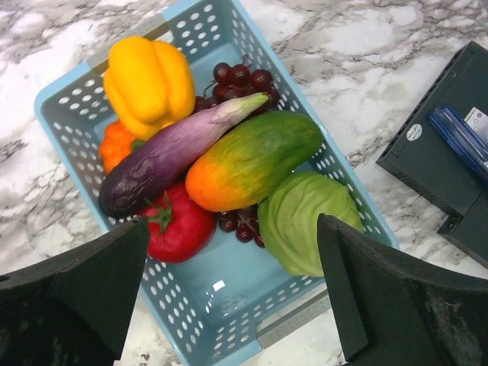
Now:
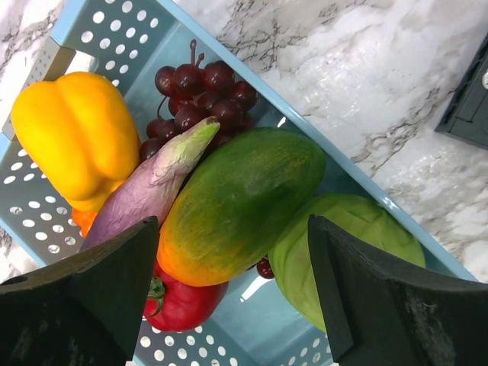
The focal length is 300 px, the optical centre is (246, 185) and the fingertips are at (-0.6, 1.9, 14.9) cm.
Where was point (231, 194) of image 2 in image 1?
[269, 137]
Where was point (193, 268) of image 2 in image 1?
[222, 185]
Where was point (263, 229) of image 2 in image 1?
[279, 167]
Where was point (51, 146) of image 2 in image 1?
[143, 77]
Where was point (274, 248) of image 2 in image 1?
[273, 193]
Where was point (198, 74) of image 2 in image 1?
[248, 73]
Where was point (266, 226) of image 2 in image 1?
[282, 165]
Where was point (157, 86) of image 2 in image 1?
[214, 73]
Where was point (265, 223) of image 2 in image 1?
[283, 162]
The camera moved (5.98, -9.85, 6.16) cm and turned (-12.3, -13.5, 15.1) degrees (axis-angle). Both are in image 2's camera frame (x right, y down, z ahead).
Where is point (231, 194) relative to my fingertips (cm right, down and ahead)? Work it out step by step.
In image 1: (269, 137)
Lens distortion: small
With the camera's turn undone = (269, 137) rotated by (12.3, 13.5, -15.1) degrees = (322, 49)
Parallax in y = 49 - 194 = -145 px
Pixels from centre = 49 - 185 = -136 px
Depth = (focal length · move down - pixels from centre · move ahead) / parallax = (300 · (-9.85) - (-136) · 6.16) / (-145) = (-2955 - (-837.76)) / (-145) = -2117.24 / (-145) = 14.6 cm
Right of the camera = (x - centre x) · depth / focal length = (231 - 246) · 14.6 / 300 = -0.7 cm
Down from the camera = (y - centre y) · depth / focal length = (194 - 185) · 14.6 / 300 = 0.4 cm
From the fingertips = (right, down, depth) - fingertips = (-0.7, 0.4, 14.6) - (-0.6, 1.9, 14.9) = (-0.1, -1.5, -0.3) cm
Is that point where the fingertips would close? maybe
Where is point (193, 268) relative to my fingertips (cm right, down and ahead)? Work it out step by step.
In image 1: (222, 185)
Lens distortion: small
With the camera's turn undone = (222, 185) rotated by (12.3, 13.5, -15.1) degrees = (285, 117)
Parallax in y = 117 - 268 = -151 px
Pixels from centre = 117 - 185 = -68 px
Depth = (focal length · move down - pixels from centre · move ahead) / parallax = (300 · (-9.85) - (-68) · 6.16) / (-151) = (-2955 - (-418.88)) / (-151) = -2536.12 / (-151) = 16.8 cm
Right of the camera = (x - centre x) · depth / focal length = (193 - 246) · 16.8 / 300 = -3.0 cm
Down from the camera = (y - centre y) · depth / focal length = (268 - 185) · 16.8 / 300 = 4.6 cm
From the fingertips = (right, down, depth) - fingertips = (-3.0, 4.6, 16.8) - (-0.6, 1.9, 14.9) = (-2.4, 2.7, 1.9) cm
Is that point where the fingertips would close? no
